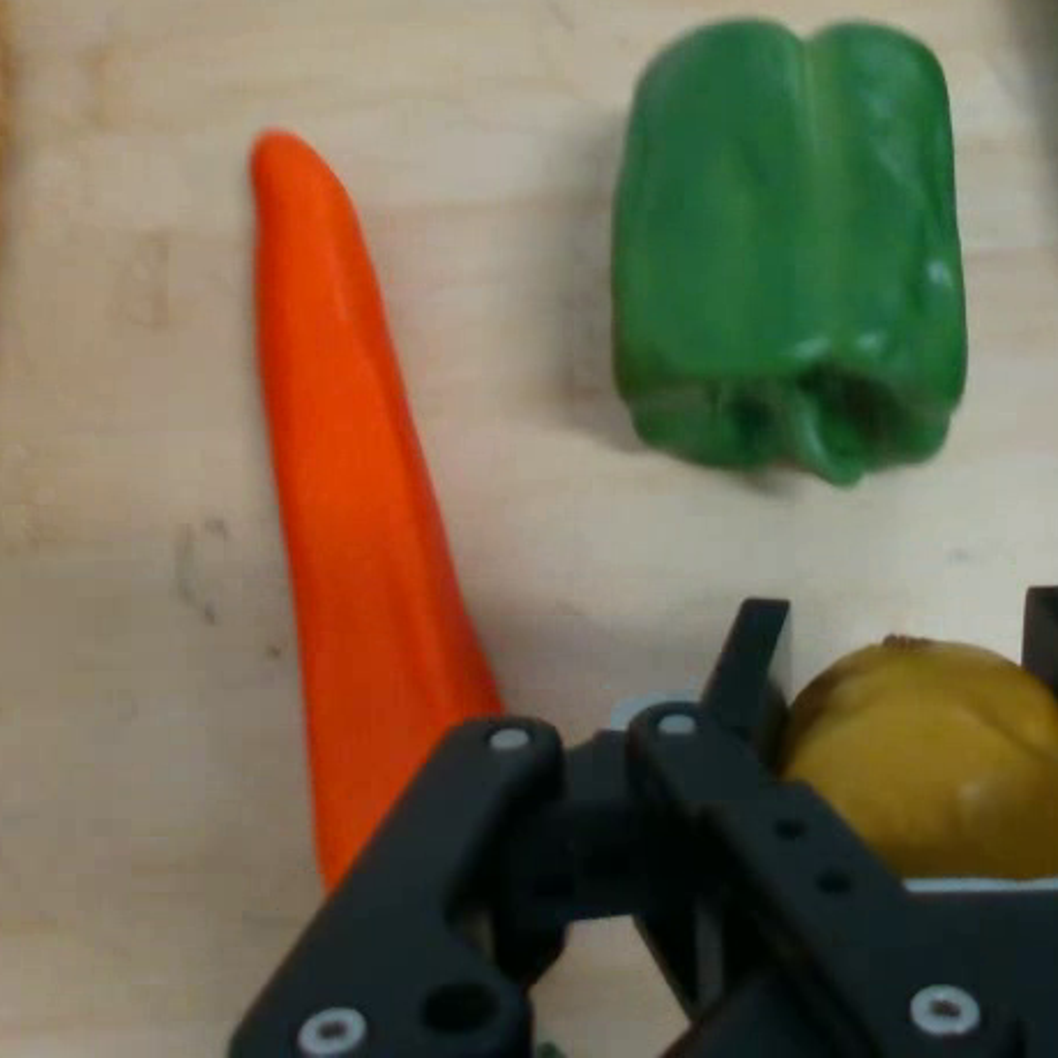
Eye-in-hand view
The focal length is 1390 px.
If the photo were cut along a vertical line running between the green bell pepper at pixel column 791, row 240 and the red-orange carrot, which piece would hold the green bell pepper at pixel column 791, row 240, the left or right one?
Right.
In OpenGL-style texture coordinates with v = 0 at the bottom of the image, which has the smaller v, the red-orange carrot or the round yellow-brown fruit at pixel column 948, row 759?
The round yellow-brown fruit.
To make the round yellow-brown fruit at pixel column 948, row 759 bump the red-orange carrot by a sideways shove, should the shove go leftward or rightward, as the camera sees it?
Leftward.
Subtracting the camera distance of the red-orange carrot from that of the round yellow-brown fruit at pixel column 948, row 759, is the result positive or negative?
Negative.
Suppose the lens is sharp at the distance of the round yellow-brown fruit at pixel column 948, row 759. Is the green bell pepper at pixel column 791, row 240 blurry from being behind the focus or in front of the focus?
Behind the focus.
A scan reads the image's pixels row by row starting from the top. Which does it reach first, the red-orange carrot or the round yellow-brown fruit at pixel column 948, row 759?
The red-orange carrot.
